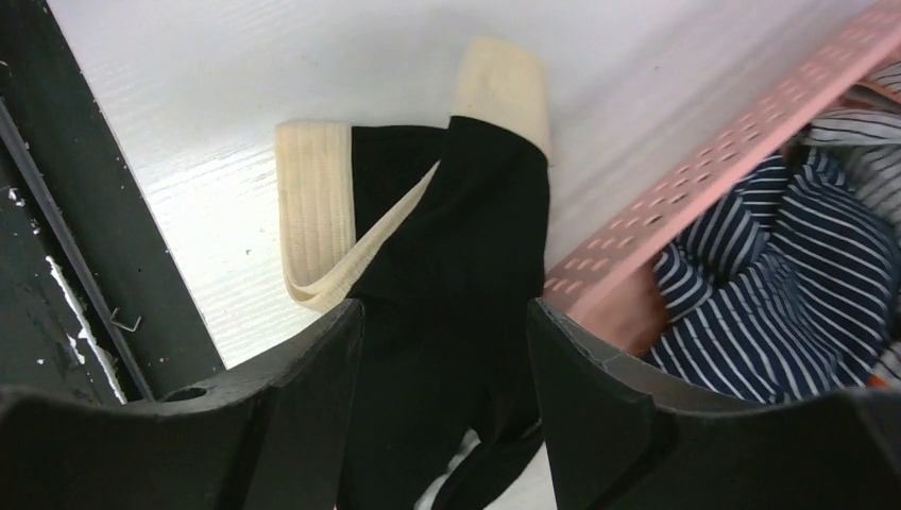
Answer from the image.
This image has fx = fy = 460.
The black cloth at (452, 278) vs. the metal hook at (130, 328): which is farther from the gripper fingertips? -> The metal hook.
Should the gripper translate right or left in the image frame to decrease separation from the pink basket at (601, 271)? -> Right.
